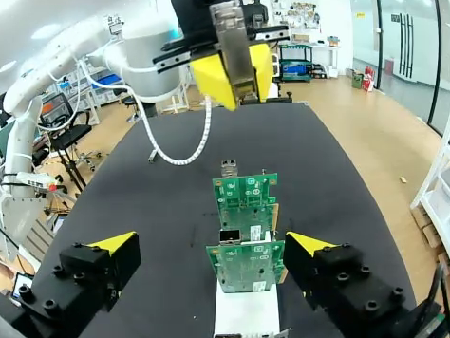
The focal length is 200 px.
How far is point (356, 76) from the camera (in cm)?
278.6
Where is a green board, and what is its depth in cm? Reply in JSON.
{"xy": [247, 207], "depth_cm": 21.6}
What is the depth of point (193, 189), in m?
0.408
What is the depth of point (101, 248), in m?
0.069
